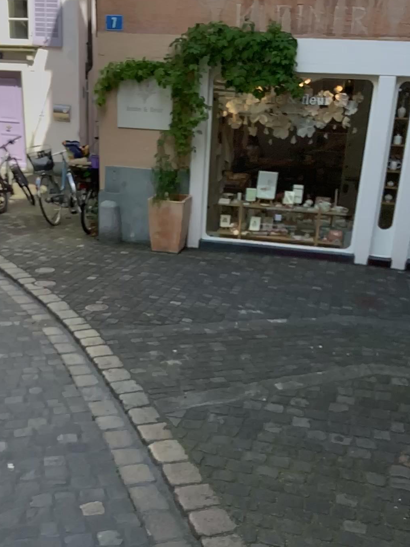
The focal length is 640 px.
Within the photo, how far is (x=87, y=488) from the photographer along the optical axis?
260 centimetres

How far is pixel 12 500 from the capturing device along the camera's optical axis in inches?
97.3

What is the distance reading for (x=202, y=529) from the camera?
7.54ft

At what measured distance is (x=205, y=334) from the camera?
4.68 meters

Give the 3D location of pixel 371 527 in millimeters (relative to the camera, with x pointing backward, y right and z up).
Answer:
(-2396, 625, -955)

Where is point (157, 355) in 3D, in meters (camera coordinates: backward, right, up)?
(-4.19, -0.31, -0.54)

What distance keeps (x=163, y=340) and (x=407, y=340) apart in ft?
5.89

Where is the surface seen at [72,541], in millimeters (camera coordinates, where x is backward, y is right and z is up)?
(-2232, -472, -962)

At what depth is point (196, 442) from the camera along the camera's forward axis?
2992 millimetres

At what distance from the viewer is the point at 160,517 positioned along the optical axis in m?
2.44

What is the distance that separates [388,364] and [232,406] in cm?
129

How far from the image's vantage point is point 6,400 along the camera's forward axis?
3.45 m

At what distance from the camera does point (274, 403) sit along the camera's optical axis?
3.46 metres

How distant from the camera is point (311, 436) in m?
3.11
